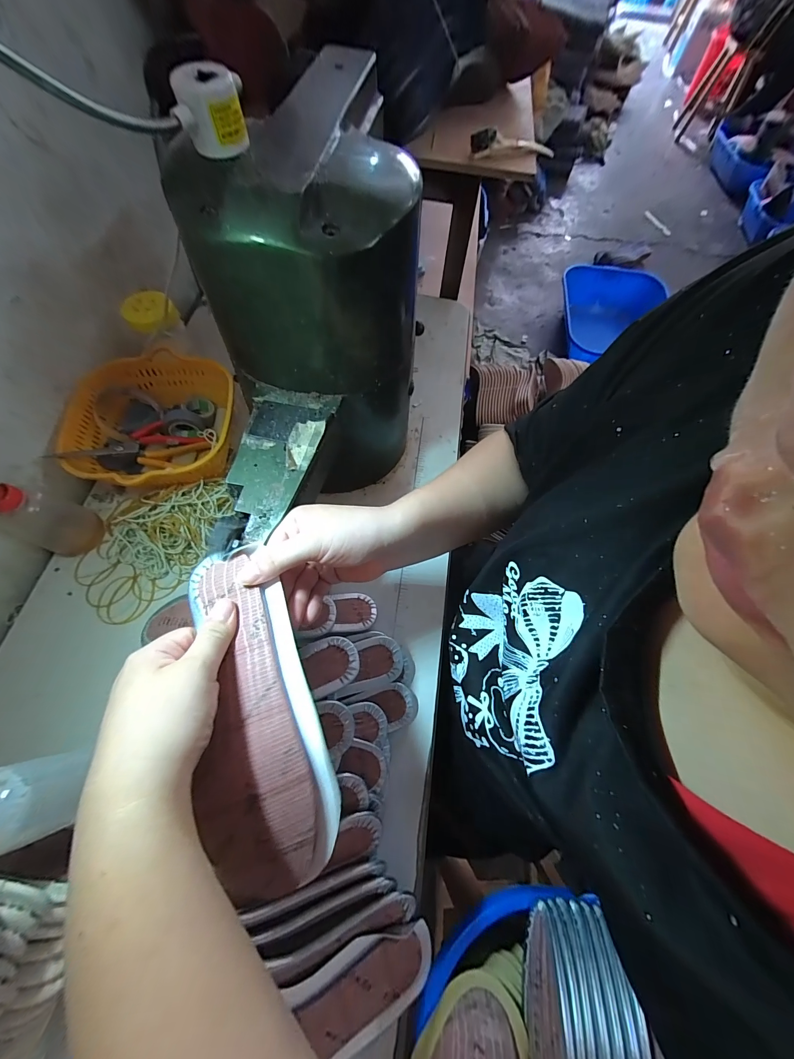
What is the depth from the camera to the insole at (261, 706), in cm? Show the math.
Opposite edges: (200, 563), (295, 892)
Physical span parallel to the image plane ≈ 23.5 cm
Span in pixels = √((295 − 200)² + (892 − 563)²) = 342 px
Focal length ≈ 340 px
Distance from the camera = focal length × physical span ÷ span in pixels = 340 × 23.5 ÷ 342 = 23.4 cm
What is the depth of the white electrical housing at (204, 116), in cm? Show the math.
Opposite edges: (209, 60), (209, 158)
Physical span parallel to the image plane ≈ 6.8 cm
Span in pixels = 158 − 60 = 98 px
Distance from the camera = focal length × physical span ÷ span in pixels = 340 × 6.8 ÷ 98 = 23.6 cm
